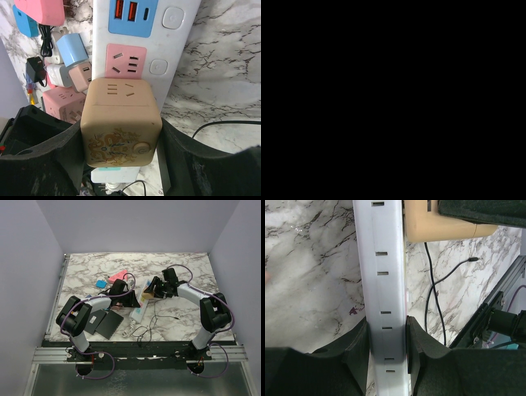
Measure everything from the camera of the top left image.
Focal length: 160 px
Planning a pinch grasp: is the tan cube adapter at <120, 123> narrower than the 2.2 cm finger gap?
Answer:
no
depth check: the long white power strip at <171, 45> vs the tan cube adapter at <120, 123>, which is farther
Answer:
the long white power strip
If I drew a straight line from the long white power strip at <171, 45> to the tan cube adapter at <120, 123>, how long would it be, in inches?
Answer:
3.1 in
